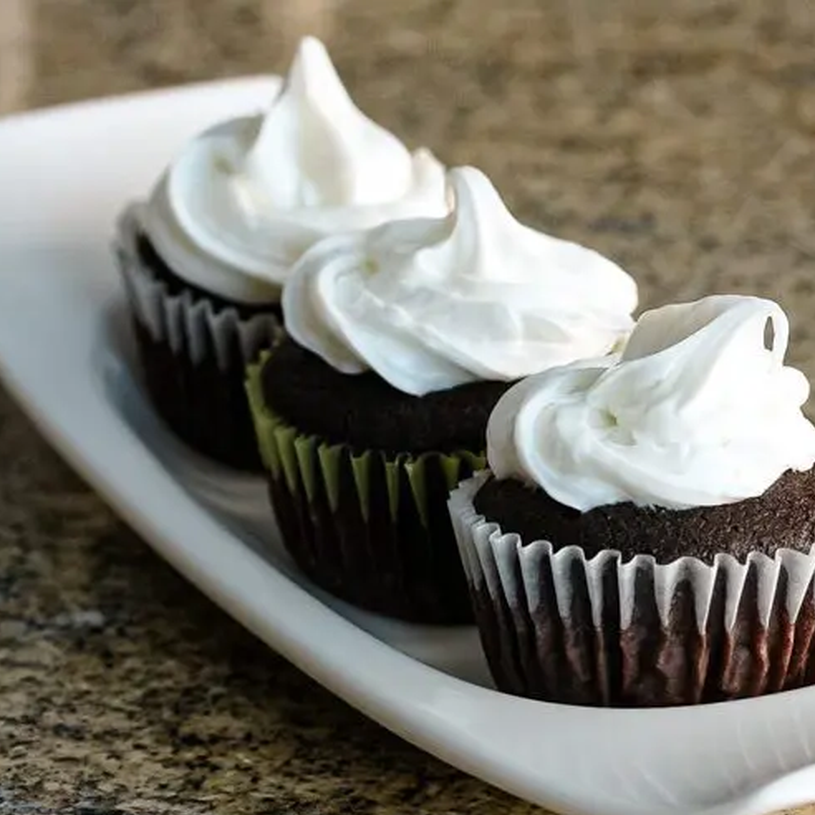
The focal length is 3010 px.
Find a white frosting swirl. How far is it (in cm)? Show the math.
Position in the image: (458, 297)
Opposite edges: (282, 300), (633, 294)
Size in the image = √((633 - 282)² + (300 - 294)²) = 351 px
Actual size ≈ 6.0 cm
Depth = focal length × actual size / size in the image = 3010 × 6.0 / 351 = 51.5 cm
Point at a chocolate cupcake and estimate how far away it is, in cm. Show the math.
Position in the image: (414, 385)
Opposite edges: (308, 573), (511, 216)
Size in the image = √((511 - 308)² + (573 - 216)²) = 411 px
Actual size ≈ 7.0 cm
Depth = focal length × actual size / size in the image = 3010 × 7.0 / 411 = 51.3 cm
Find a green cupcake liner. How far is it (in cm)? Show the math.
Position in the image: (365, 516)
Opposite edges: (245, 386), (471, 615)
Size in the image = √((471 - 245)² + (615 - 386)²) = 322 px
Actual size ≈ 5.5 cm
Depth = focal length × actual size / size in the image = 3010 × 5.5 / 322 = 51.4 cm
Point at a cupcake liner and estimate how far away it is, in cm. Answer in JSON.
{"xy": [668, 610], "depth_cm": 46.5}
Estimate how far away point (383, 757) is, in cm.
48.0
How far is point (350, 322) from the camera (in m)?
0.512
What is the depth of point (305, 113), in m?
0.572
